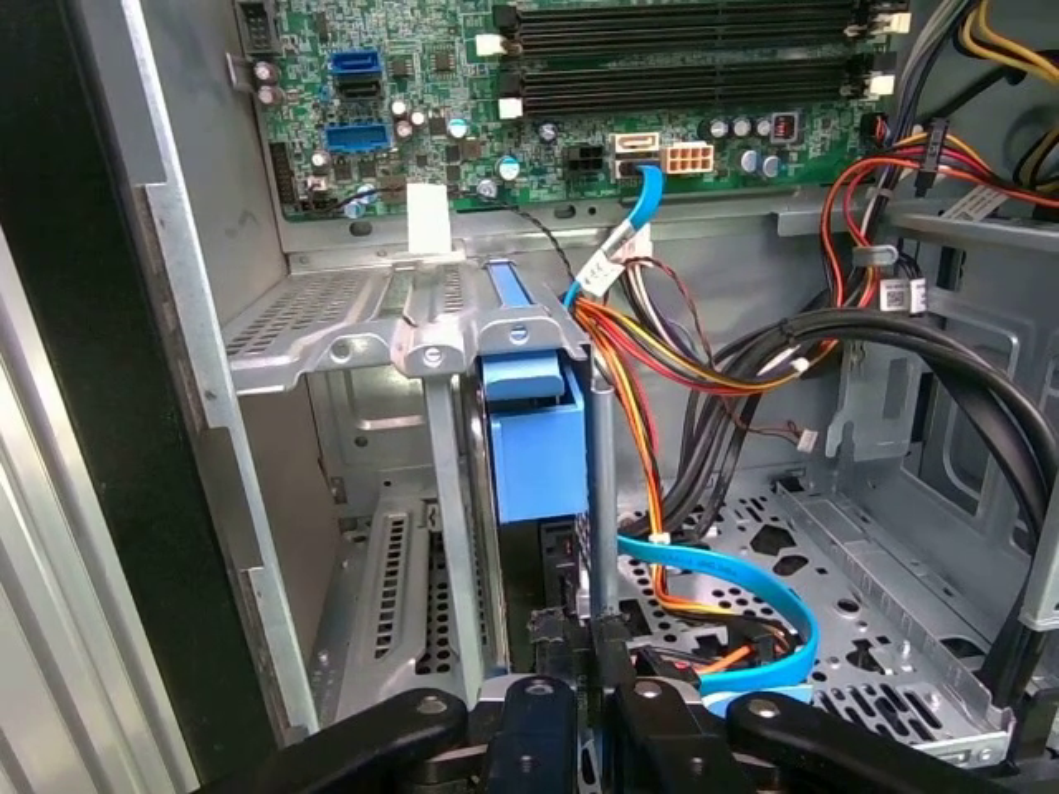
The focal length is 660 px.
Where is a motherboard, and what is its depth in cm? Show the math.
Location: (527, 103)
Opposite edges: (258, 110), (877, 110)
Size in the image = 877 − 258 = 619 px
Actual size ≈ 25.1 cm
Distance from the camera = focal length × actual size / size in the image = 660 × 25.1 / 619 = 26.8 cm
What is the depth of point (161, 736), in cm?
14.2
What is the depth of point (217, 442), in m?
0.128
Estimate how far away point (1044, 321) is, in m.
0.209
